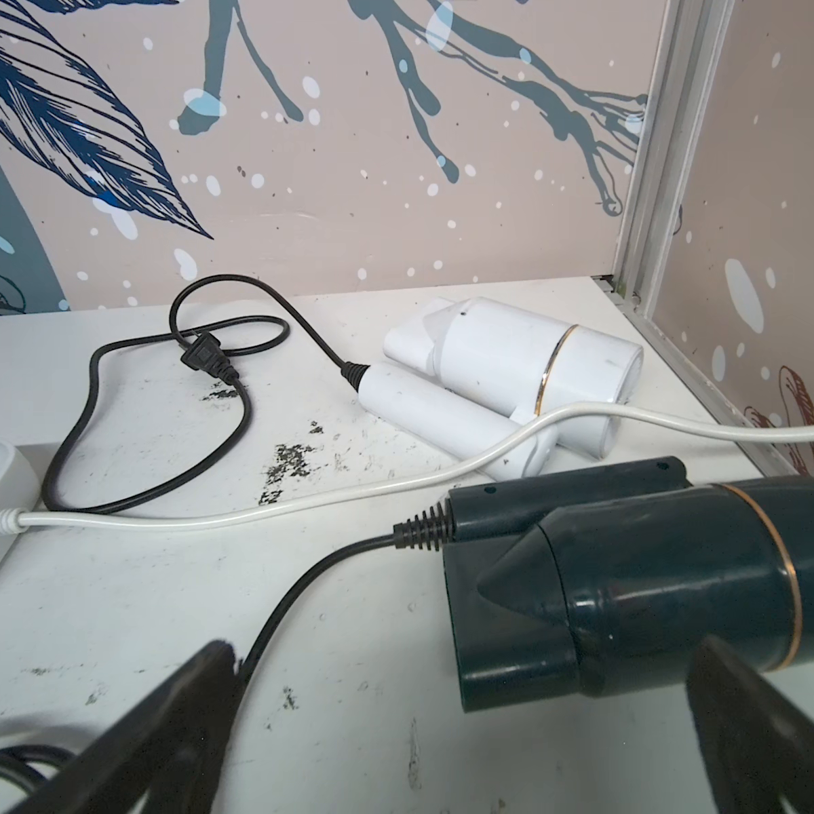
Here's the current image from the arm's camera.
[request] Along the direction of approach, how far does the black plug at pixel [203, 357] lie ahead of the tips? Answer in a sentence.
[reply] Measured along the approach axis, the fingertips are short of the black plug at pixel [203, 357] by 0.25 m.
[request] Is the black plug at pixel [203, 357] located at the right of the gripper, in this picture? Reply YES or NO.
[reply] NO
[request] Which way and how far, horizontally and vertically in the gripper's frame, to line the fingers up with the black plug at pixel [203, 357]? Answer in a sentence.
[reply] The alignment correction needed for the black plug at pixel [203, 357] in the gripper frame is 0.19 m to the left and 0.03 m down.
